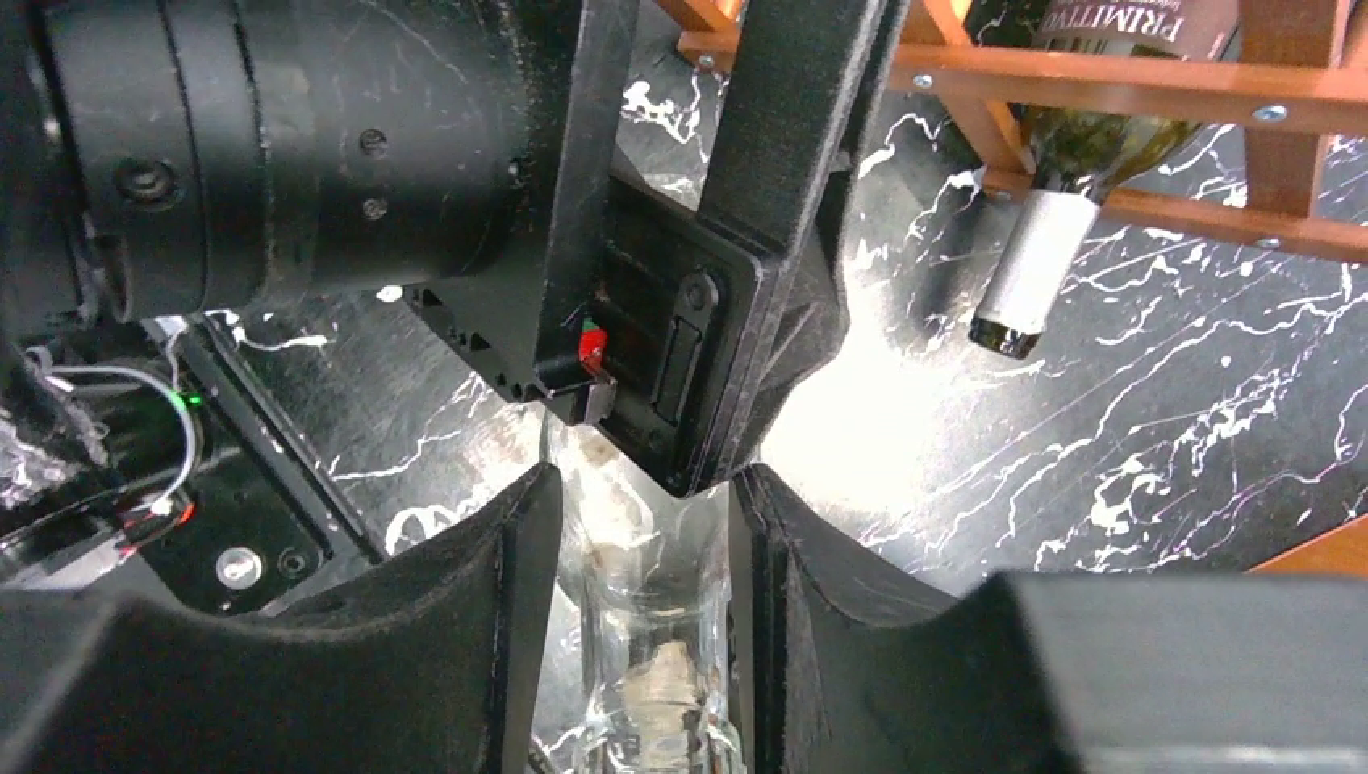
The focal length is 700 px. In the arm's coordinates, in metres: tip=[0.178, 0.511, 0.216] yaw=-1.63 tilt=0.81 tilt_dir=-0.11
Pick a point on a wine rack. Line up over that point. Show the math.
Wine rack: pixel (1289, 92)
Spot straight below the gripper: (648, 476)
Offset right in the picture ~ 0.168 m
Offset up in the picture ~ 0.093 m
Picture right, in the arm's axes = (cos(yaw), sin(yaw)) = (cos(-1.63), sin(-1.63)) = (-0.059, -0.998)
Picture up, in the arm's axes = (-sin(yaw), cos(yaw)) = (0.998, -0.059)
Move = offset right * picture right + offset up * picture up = 0.168 * (-0.059, -0.998) + 0.093 * (0.998, -0.059) = (0.083, -0.173) m
Goal = tip + move = (0.178, 0.511) + (0.083, -0.173) = (0.261, 0.338) m
Length of the move = sqrt(0.083**2 + (-0.173)**2) = 0.192 m
Already lined up (within 0.02 m)? 0.192 >= 0.02, so no
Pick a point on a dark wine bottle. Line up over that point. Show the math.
Dark wine bottle: pixel (1094, 149)
Spot straight below the gripper: (648, 476)
Offset right in the picture ~ 0.175 m
Offset up in the picture ~ 0.105 m
Picture right, in the arm's axes = (cos(yaw), sin(yaw)) = (cos(-1.63), sin(-1.63)) = (-0.059, -0.998)
Picture up, in the arm's axes = (-sin(yaw), cos(yaw)) = (0.998, -0.059)
Move = offset right * picture right + offset up * picture up = 0.175 * (-0.059, -0.998) + 0.105 * (0.998, -0.059) = (0.094, -0.181) m
Goal = tip + move = (0.178, 0.511) + (0.094, -0.181) = (0.272, 0.330) m
Length of the move = sqrt(0.094**2 + (-0.181)**2) = 0.204 m
Already lined up (within 0.02 m)? 0.204 >= 0.02, so no
